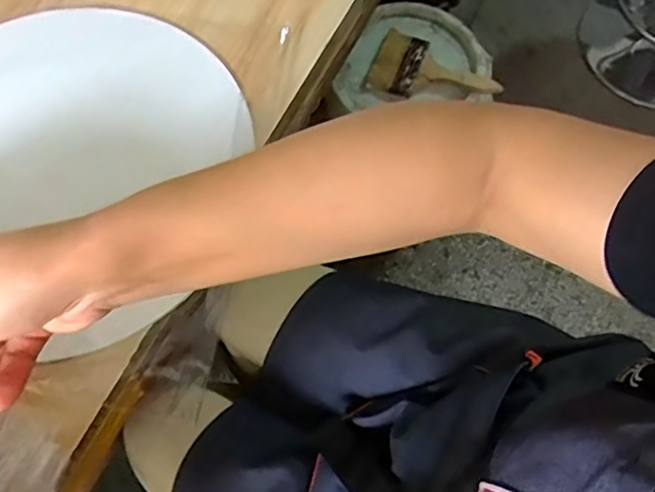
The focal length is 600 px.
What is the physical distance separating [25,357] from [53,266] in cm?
7.9

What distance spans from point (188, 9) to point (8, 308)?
14.30 inches

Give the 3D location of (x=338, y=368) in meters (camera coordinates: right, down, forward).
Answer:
(0.011, 0.117, 0.573)

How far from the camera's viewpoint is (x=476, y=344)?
542 millimetres

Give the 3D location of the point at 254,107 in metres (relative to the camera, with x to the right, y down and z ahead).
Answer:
(-0.060, -0.115, 0.497)

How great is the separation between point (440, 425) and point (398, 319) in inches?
4.25

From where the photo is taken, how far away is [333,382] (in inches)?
22.89

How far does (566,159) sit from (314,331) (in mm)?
336

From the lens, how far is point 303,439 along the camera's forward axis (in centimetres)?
60.7

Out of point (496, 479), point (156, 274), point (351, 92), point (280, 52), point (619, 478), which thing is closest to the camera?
point (619, 478)

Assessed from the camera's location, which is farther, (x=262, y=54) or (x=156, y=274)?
(x=262, y=54)

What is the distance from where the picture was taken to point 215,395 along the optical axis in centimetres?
62.2

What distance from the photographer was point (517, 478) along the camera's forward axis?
305 mm

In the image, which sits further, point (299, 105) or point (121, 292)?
point (299, 105)

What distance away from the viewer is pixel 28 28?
48.4cm

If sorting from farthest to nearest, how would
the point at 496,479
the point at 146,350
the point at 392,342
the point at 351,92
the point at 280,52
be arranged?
the point at 351,92 → the point at 392,342 → the point at 280,52 → the point at 146,350 → the point at 496,479

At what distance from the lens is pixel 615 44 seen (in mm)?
1513

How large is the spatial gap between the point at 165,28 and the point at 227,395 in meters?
0.36

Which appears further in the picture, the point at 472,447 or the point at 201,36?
the point at 201,36

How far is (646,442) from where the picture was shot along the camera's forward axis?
0.23 meters

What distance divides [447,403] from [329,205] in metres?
0.27

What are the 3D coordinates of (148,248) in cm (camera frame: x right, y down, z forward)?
(-8.0, 0.1, 27.4)

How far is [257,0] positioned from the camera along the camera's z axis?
0.52m
